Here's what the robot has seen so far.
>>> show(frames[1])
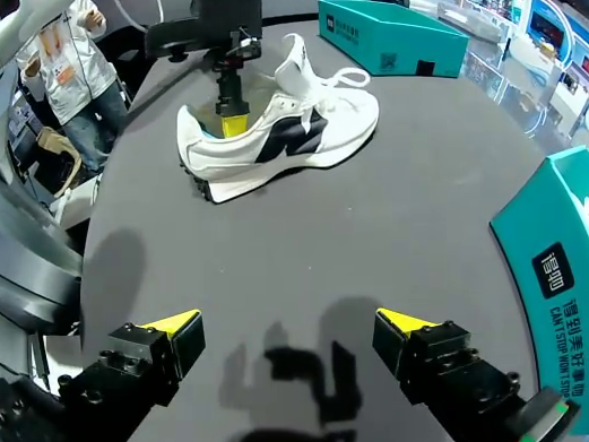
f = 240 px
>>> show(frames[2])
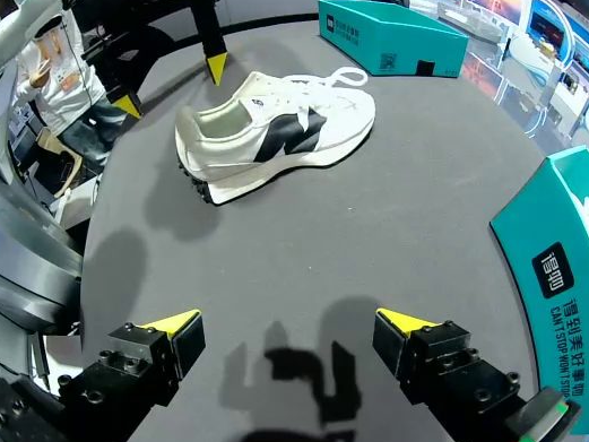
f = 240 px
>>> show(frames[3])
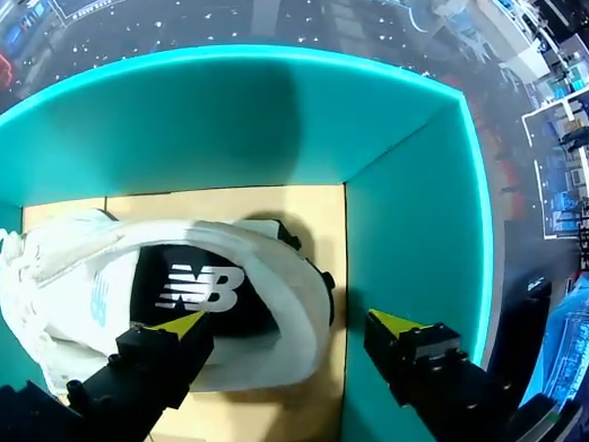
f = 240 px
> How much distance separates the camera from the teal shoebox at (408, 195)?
4.5 inches.
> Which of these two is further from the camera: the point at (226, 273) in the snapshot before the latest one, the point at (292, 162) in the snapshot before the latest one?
The point at (292, 162) in the snapshot before the latest one.
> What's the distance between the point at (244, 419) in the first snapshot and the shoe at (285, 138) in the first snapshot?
12.2 inches.
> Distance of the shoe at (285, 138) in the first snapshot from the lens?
10.5 inches.
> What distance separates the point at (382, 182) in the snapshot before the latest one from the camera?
11.9 inches.
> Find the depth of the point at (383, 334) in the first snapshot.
3.7 inches.
